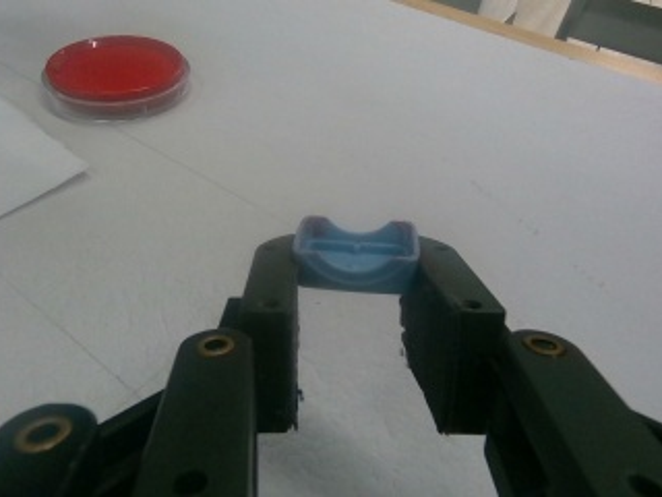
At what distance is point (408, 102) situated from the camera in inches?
11.19

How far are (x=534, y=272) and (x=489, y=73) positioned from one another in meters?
0.190

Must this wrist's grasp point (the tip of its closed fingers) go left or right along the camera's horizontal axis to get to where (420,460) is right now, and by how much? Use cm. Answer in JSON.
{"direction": "right", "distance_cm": 2.3}

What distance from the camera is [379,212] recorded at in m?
0.210

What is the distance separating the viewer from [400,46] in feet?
1.120

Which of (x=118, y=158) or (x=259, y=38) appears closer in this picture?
(x=118, y=158)

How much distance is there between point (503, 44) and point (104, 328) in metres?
0.357

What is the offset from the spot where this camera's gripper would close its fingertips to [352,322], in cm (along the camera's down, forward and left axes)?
(2.1, 5.3, -0.4)

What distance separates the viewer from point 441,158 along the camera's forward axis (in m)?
0.246

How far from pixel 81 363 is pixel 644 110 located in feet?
1.188

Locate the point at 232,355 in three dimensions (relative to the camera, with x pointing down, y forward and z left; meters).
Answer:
(0.014, 0.060, 0.013)

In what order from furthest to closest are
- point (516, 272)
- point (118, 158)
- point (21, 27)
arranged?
point (21, 27) > point (118, 158) > point (516, 272)

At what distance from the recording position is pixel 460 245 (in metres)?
0.201

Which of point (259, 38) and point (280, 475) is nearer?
point (280, 475)

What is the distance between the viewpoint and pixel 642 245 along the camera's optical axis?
216 mm

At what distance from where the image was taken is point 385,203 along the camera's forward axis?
0.215 m

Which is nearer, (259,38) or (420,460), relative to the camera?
(420,460)

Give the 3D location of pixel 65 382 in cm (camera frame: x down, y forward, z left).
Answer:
(4.2, 13.7, 8.4)

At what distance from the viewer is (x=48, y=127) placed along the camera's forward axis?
0.228 metres

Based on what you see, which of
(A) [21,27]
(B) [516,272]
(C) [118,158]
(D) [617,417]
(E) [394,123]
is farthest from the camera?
(A) [21,27]

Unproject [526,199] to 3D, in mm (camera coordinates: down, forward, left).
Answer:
(-24, 229, -98)

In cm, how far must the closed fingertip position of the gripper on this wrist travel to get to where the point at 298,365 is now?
5.3

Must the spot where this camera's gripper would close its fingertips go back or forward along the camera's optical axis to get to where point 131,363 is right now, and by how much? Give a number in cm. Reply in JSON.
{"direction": "forward", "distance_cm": 3.2}

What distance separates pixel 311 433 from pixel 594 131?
260 millimetres

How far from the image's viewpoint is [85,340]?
147 mm

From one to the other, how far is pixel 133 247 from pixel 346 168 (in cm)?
11.0

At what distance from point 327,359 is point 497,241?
0.101 metres
